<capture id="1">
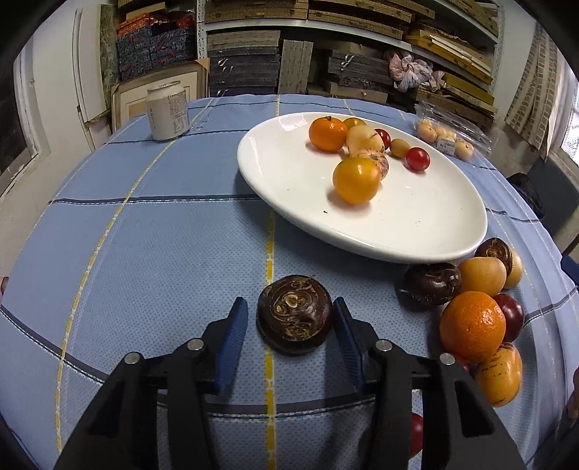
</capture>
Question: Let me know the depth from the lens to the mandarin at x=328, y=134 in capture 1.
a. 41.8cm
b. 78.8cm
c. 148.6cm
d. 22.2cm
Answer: d.

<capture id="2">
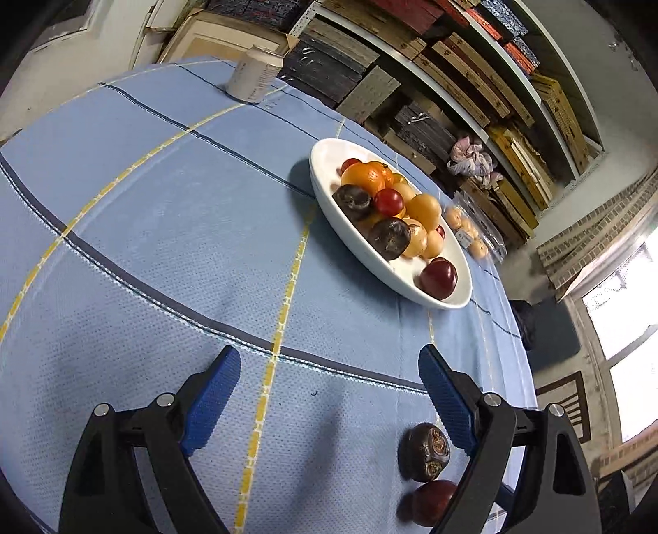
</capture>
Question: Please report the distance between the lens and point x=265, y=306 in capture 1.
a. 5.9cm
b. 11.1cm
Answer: b.

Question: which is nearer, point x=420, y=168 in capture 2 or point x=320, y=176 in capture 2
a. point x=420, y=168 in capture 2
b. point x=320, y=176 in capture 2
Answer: b.

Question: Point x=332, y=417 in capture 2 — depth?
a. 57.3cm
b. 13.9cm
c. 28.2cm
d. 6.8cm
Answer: b.

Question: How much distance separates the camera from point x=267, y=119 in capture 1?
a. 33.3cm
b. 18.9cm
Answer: a.

